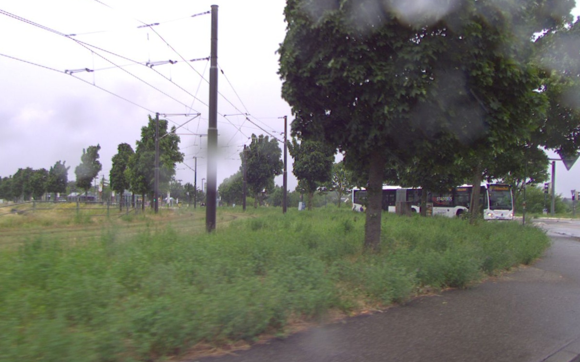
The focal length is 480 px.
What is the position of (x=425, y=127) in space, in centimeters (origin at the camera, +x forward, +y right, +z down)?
(869, 232, -89)

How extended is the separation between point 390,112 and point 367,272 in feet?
8.76

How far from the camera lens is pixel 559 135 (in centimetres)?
1752

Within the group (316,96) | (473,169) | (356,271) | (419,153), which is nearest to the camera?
(356,271)

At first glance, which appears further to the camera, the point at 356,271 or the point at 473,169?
the point at 473,169

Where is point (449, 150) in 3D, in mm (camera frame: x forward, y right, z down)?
(9540, 2990, -547)

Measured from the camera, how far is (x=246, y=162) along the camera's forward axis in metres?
57.0

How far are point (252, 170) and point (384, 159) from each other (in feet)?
155

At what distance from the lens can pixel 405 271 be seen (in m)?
6.75

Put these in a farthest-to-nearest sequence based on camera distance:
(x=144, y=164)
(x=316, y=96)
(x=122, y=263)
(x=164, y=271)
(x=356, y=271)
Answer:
1. (x=144, y=164)
2. (x=316, y=96)
3. (x=356, y=271)
4. (x=164, y=271)
5. (x=122, y=263)

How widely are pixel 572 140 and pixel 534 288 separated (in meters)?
12.0

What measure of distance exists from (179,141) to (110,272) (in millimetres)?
37577

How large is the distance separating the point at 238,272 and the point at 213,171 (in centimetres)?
808

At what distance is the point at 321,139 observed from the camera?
938cm

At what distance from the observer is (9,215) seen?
1725cm

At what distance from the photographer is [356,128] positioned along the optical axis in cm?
857

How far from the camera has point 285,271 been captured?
7433 millimetres

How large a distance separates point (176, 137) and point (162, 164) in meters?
4.07

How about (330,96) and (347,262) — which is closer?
(347,262)

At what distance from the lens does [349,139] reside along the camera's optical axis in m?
9.28

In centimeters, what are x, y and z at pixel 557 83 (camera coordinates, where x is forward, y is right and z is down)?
(1573, 805, -283)

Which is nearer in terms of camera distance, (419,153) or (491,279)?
(491,279)

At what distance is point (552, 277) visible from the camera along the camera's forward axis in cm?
839
